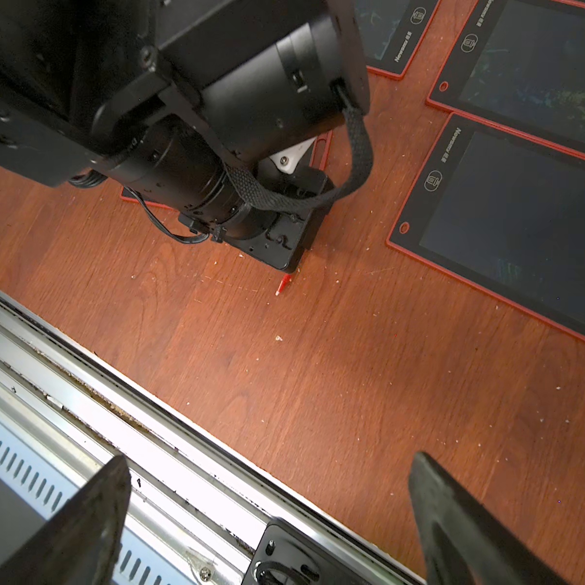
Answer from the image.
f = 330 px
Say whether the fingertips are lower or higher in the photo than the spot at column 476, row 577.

In the photo, the fingertips appear higher than the spot at column 476, row 577.

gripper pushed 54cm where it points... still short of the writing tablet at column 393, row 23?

No.

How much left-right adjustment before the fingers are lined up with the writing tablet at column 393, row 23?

Around 12.1cm right.

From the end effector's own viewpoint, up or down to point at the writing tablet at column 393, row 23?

That's a move up.

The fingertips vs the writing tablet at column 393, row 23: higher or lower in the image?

In the image, the fingertips appear lower than the writing tablet at column 393, row 23.

